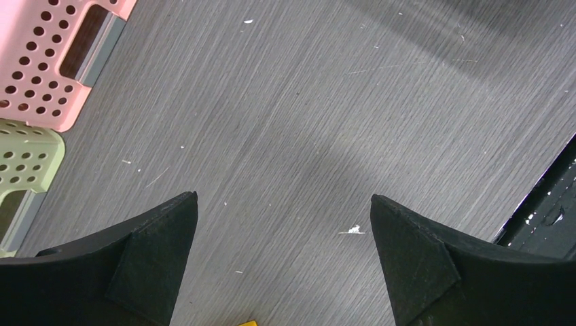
In the left-right direction, the pink basket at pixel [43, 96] is displaced from the claw by 24 cm left.
In the pointing direction, the distance still to close between the jaws and the pink basket is 15 cm.
